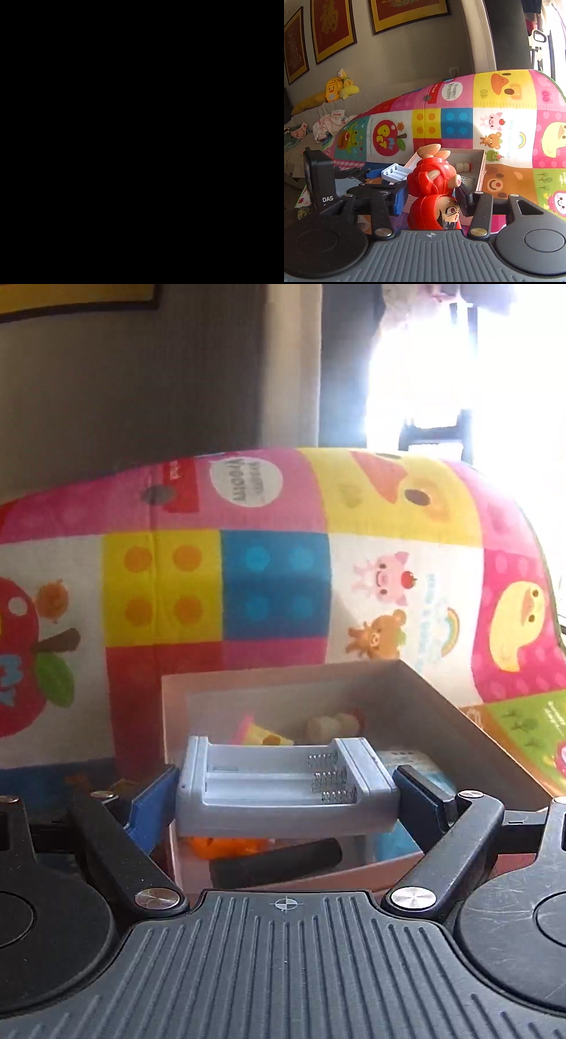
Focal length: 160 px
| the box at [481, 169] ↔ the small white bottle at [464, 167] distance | 0.096 m |
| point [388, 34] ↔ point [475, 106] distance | 1.189 m |
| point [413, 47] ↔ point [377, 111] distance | 0.870 m |
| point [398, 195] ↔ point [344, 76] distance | 1.706 m |
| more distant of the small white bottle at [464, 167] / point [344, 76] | Point [344, 76] |
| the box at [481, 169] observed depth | 0.345 m |
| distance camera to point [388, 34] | 1.167 m |
